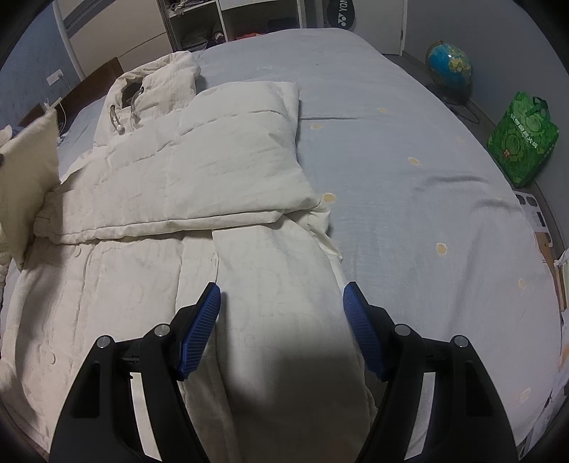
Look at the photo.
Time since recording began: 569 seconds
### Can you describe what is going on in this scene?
A cream-coloured piece of fabric, possibly a garment, is spread out on a grey surface, with part of it folded over. Two dark gripper jaws reach in from the bottom of the view. In the background there are a globe-like ball, a green bag and some furniture.

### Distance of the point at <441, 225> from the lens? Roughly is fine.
17 cm

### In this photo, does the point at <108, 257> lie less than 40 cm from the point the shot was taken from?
yes

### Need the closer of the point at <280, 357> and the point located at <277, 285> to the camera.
the point at <280, 357>

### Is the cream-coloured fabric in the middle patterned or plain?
Plain, with wrinkles

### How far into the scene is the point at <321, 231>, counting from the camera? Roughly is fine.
16 cm

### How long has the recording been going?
The recording has been going for 569 seconds.

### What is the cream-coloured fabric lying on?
A grey surface

